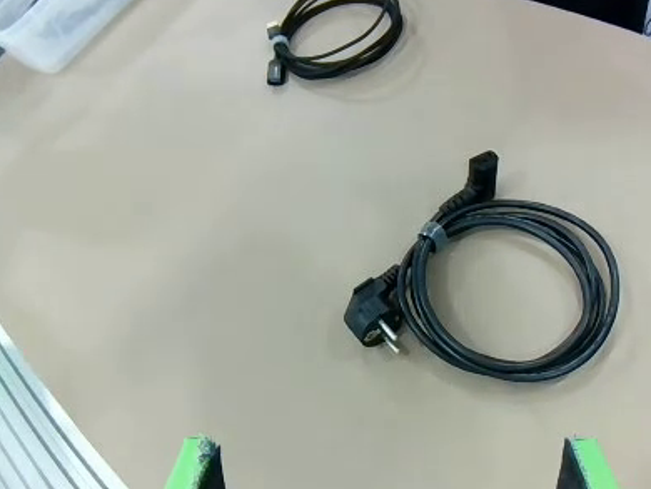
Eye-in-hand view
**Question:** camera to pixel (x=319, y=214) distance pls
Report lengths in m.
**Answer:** approx. 0.520 m

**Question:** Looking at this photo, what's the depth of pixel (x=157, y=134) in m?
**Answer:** approx. 0.663 m

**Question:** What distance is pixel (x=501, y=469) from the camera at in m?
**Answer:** approx. 0.362 m

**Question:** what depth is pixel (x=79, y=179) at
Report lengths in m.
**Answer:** approx. 0.676 m

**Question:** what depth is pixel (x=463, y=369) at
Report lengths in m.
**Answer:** approx. 0.394 m

